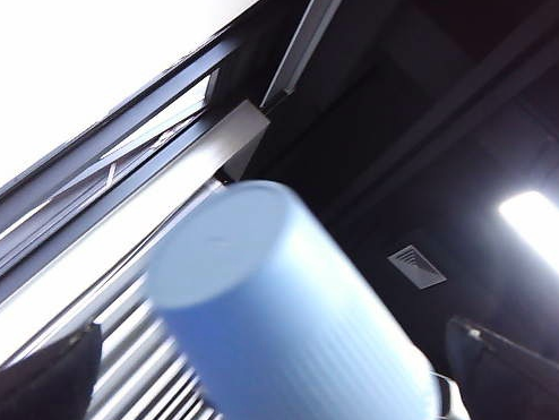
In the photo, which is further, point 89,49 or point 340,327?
point 89,49

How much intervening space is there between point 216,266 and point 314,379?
0.172 ft

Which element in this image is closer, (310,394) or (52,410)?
(52,410)

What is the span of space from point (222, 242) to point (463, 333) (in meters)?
0.097

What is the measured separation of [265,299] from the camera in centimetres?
17.4

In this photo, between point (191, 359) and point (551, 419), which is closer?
point (551, 419)

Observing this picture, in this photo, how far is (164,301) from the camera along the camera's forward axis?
0.181 meters

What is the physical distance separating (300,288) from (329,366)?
29 millimetres

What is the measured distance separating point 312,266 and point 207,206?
5.5 centimetres

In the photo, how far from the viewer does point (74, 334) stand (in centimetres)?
11.9

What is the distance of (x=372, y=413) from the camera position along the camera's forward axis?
182 millimetres

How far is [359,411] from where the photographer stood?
0.181m

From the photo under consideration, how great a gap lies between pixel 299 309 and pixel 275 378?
0.026m

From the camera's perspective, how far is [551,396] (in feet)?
0.298

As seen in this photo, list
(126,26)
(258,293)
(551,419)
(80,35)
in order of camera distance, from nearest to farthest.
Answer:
(551,419)
(258,293)
(80,35)
(126,26)

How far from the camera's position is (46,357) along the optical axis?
10.6cm

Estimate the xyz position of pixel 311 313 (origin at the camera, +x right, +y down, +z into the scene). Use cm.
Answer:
(1.1, 3.6, 17.7)

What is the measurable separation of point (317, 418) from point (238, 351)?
0.037 metres

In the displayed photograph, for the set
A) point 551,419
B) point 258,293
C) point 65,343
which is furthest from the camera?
point 258,293

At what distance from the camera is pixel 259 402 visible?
0.181 metres

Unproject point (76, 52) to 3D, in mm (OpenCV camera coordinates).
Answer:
(-532, -412, 1370)

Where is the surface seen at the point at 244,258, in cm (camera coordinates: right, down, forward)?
(-1.2, 1.7, 18.0)

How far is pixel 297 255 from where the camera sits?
181 millimetres
